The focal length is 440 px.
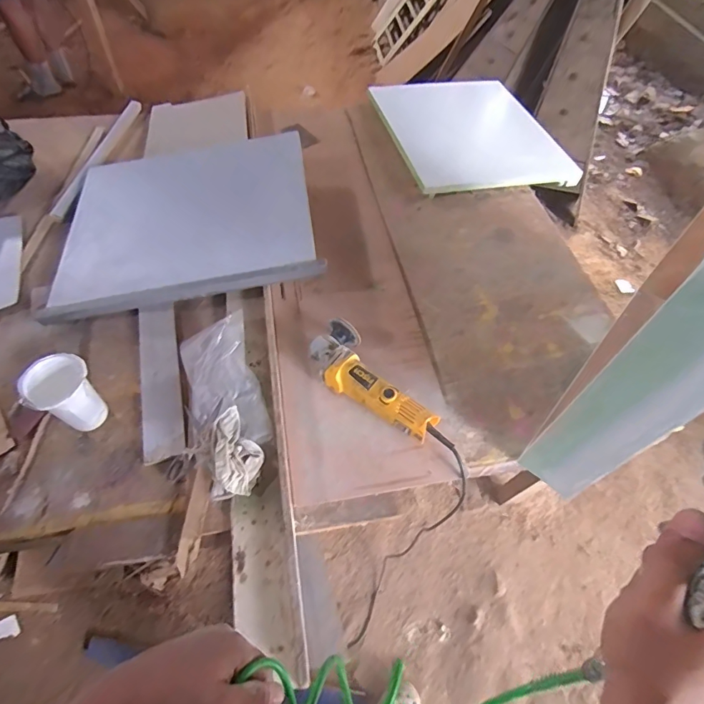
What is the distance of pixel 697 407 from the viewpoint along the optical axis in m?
0.452

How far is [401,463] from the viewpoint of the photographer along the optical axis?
73.9cm

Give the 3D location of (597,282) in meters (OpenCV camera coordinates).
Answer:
(1.073, -0.301, 1.911)

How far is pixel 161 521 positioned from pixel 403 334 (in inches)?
20.88

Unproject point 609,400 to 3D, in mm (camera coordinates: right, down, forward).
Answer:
(311, 58, 529)

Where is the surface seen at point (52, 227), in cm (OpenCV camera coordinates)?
(-69.2, -28.7, 101.2)

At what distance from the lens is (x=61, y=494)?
0.682m

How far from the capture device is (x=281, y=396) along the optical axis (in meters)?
0.775

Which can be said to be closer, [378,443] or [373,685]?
[378,443]

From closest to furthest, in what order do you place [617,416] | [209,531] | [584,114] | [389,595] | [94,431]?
[617,416] → [209,531] → [94,431] → [389,595] → [584,114]

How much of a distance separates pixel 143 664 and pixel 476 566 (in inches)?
47.64

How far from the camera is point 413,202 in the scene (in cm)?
111.9

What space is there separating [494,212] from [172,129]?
2.982 feet

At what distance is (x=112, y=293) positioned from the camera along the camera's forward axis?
874 mm

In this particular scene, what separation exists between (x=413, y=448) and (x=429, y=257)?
0.469 metres

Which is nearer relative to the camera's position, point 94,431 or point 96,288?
point 94,431

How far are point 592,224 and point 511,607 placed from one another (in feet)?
5.992

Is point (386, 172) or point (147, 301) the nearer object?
point (147, 301)

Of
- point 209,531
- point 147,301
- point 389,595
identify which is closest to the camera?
point 209,531

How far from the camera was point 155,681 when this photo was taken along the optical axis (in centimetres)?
37.6

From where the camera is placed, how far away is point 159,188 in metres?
1.001

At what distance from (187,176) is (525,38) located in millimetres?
1803

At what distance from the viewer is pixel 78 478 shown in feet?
2.290
